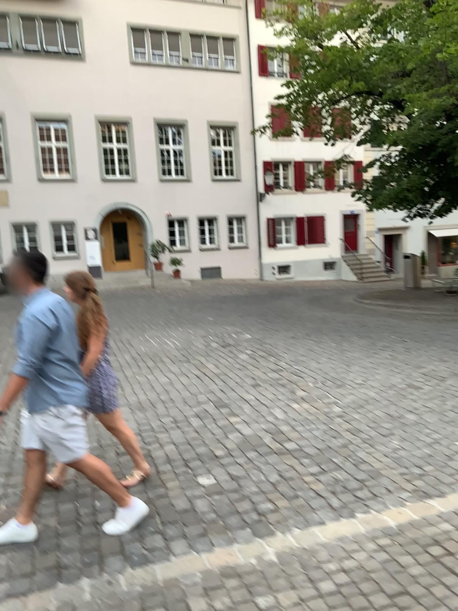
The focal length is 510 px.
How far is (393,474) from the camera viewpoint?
3.84m

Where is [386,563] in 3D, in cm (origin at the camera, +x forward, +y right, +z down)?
(284, 87, 144)

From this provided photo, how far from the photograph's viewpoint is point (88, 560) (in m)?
2.95

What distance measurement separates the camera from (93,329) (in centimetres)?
358

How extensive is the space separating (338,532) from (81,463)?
5.42 ft

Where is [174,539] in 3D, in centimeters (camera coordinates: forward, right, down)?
(314, -34, 145)

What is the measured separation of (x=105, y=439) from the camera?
462 centimetres

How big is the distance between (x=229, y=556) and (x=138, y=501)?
2.73ft

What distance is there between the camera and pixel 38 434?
3059 millimetres

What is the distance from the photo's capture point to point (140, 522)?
10.8 ft

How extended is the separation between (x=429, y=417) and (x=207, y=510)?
8.42 ft

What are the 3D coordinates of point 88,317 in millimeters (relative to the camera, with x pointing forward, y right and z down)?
(3580, -996, 97)

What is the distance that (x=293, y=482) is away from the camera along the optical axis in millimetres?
3783

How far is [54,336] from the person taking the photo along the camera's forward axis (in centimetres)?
288

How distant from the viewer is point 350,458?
163 inches
